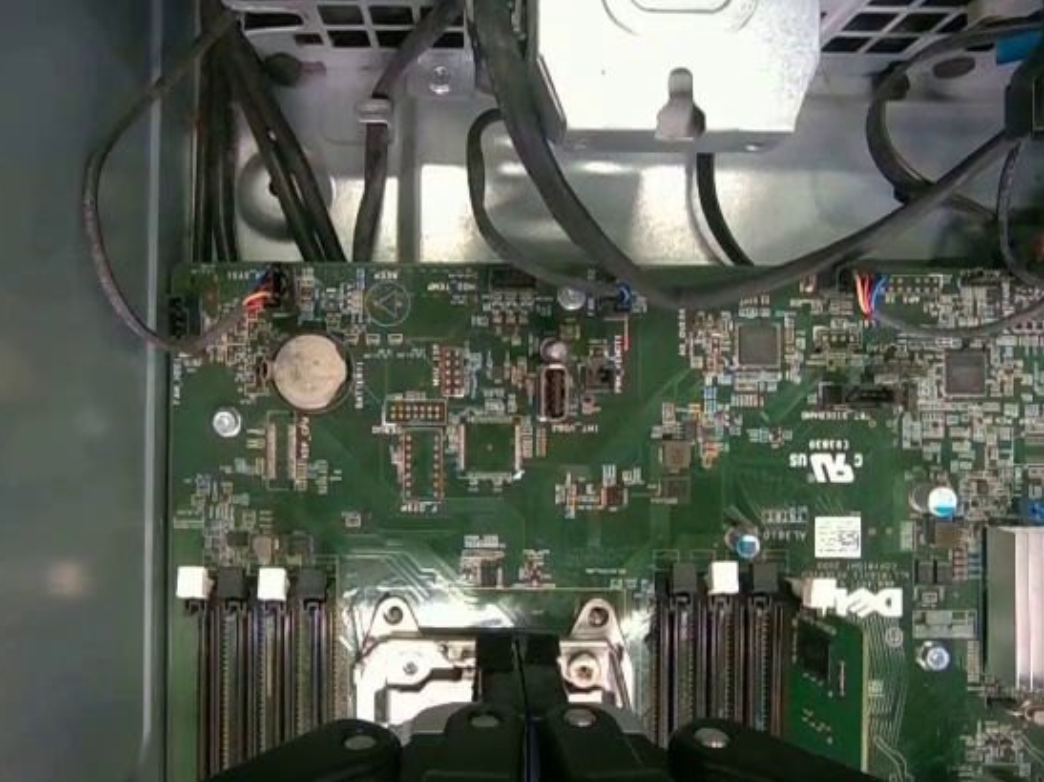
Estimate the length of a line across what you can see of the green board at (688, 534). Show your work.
Real span ~ 22.4 cm
Edge pixels: (171, 522), (982, 542)
Span in the image = sqrt((982 - 171)**2 + (542 - 522)**2) = 811 px
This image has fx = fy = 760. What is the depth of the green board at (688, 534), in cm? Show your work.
Distance = focal length * real span / span in the image = 760 * 22.4 / 811 = 21.0 cm
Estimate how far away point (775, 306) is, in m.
0.21
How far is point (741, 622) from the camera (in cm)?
20.3
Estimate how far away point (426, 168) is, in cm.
22.4
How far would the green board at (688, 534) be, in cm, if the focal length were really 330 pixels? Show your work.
Distance = focal length * real span / span in the image = 330 * 22.4 / 811 = 9.1 cm
